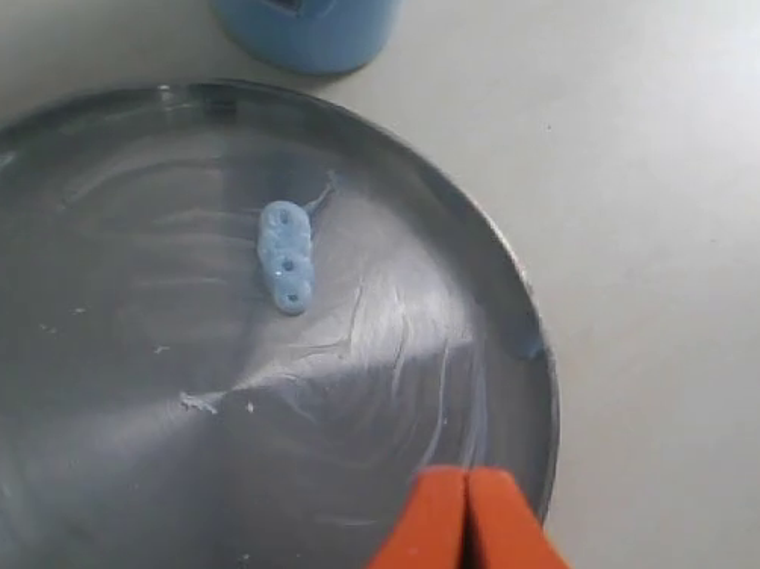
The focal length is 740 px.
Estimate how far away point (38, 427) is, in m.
0.262
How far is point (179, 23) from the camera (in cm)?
33.1
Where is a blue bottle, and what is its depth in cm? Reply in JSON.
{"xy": [309, 37], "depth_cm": 31.6}
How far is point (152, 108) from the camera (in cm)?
30.3
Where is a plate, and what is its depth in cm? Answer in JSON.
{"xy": [202, 454], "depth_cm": 27.4}
